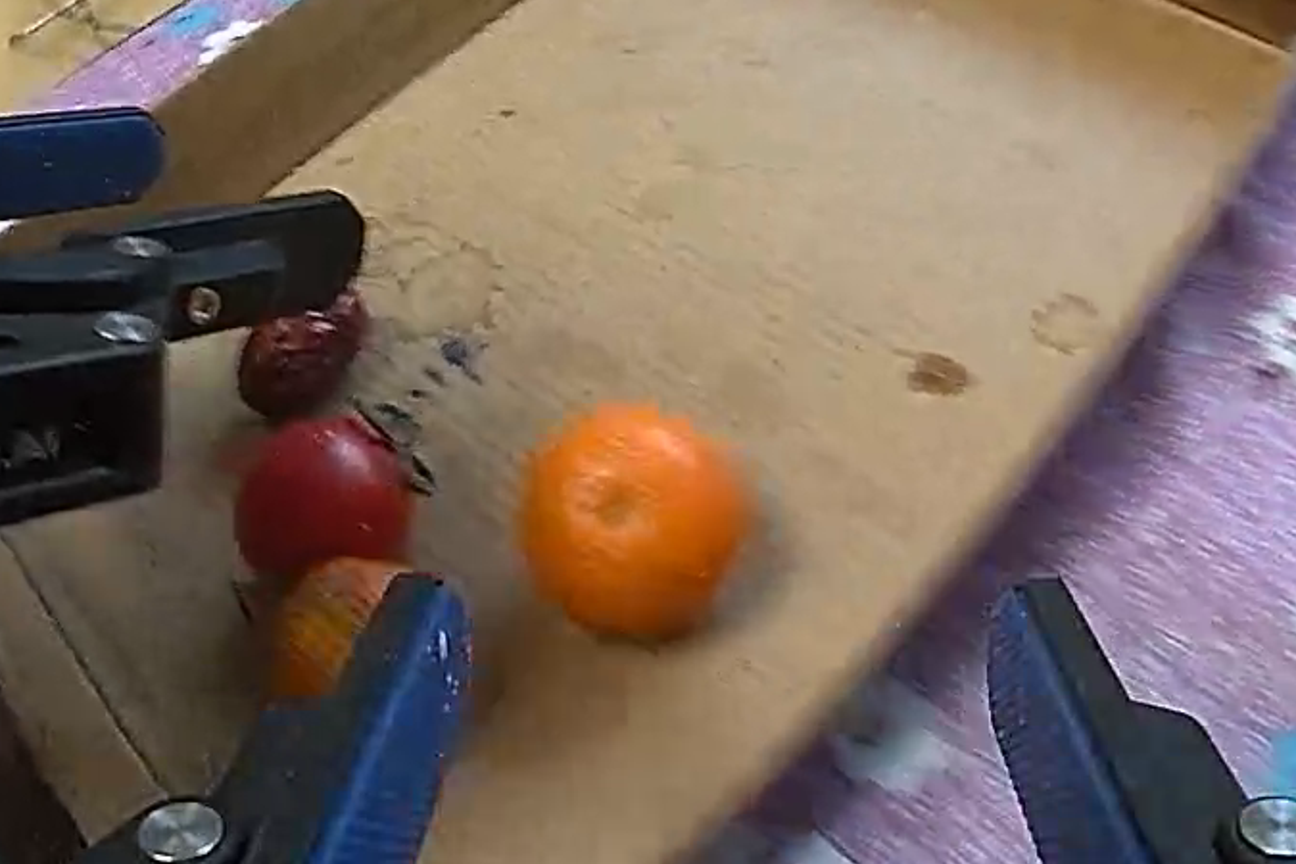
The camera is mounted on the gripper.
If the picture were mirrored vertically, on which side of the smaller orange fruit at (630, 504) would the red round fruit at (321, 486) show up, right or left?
Left
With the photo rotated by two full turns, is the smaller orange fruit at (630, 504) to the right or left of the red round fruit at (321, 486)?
Right
